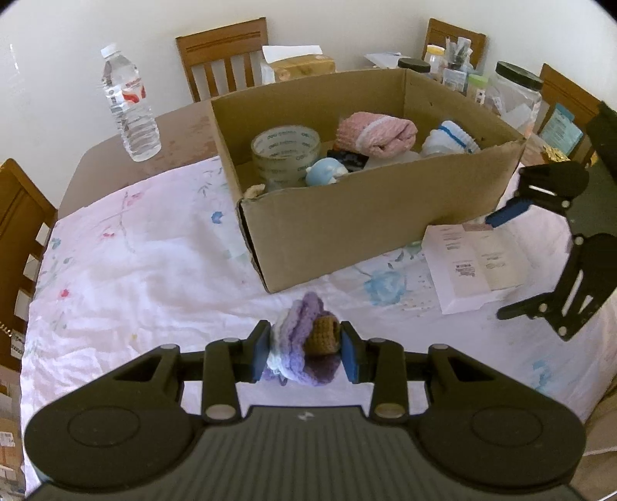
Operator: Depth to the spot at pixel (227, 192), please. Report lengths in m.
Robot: 0.336 metres
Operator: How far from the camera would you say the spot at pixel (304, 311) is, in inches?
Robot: 5.5 inches
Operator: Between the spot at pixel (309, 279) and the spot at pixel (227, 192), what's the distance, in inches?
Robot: 6.4 inches
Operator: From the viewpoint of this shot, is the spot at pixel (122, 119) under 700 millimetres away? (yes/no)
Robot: yes
